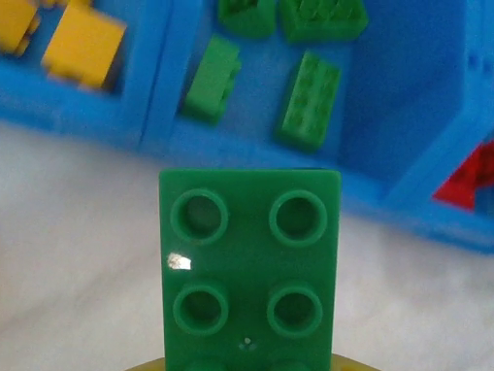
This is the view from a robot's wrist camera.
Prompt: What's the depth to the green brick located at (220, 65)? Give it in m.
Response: Looks like 0.231 meters.

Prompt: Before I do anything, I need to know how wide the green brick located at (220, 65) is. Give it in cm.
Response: Roughly 2.3 centimeters.

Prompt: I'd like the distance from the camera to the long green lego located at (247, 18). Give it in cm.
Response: Roughly 25.8 centimeters.

